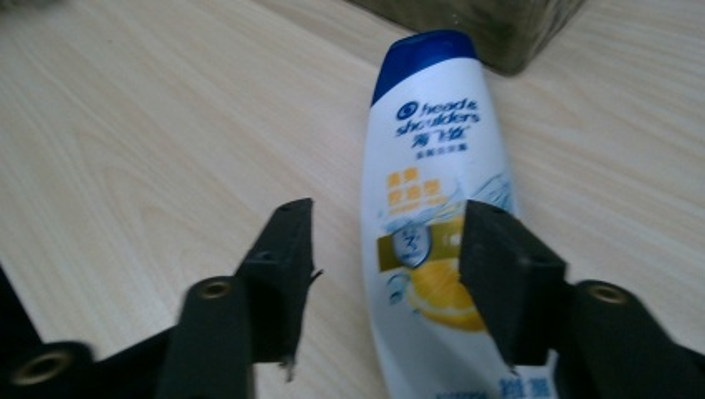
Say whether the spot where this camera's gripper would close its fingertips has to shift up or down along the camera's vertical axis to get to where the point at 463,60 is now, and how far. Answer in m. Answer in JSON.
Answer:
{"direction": "up", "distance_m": 0.067}

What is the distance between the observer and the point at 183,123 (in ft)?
0.695

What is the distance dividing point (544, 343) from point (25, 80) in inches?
13.61

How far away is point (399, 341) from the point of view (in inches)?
4.77

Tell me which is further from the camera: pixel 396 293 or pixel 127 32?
pixel 127 32

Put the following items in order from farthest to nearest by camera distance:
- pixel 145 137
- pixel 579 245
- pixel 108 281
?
pixel 145 137
pixel 108 281
pixel 579 245

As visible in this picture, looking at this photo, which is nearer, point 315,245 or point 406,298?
point 406,298

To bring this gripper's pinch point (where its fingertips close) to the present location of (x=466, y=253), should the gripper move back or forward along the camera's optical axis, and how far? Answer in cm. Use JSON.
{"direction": "back", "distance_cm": 2.1}

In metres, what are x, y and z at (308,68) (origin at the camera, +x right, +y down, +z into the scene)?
(-0.026, -0.078, 0.217)

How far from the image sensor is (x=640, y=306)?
6.1 centimetres

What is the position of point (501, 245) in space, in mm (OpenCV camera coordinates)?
(31, 10, 76)

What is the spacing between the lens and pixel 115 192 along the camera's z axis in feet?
0.645

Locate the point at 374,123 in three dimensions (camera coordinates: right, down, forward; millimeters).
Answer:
(10, -32, 155)

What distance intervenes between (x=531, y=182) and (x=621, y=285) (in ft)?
0.172

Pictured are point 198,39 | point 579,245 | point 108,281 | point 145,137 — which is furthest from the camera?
point 198,39

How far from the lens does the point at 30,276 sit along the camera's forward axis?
0.591ft

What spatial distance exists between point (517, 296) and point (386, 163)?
3.22 inches

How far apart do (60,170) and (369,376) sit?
21.0 cm

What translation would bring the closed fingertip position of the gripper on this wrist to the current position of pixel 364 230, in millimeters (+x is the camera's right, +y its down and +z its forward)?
(-4, 5, 26)

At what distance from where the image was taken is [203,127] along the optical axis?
8.21 inches

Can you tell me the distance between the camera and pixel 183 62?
0.237 meters

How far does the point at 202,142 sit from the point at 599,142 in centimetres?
20.2

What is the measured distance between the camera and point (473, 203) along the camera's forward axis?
9.1 centimetres

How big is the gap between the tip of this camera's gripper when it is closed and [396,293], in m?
0.028

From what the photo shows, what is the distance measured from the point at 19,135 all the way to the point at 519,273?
0.978ft

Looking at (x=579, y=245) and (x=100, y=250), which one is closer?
(x=579, y=245)

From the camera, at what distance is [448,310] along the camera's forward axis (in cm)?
10.2
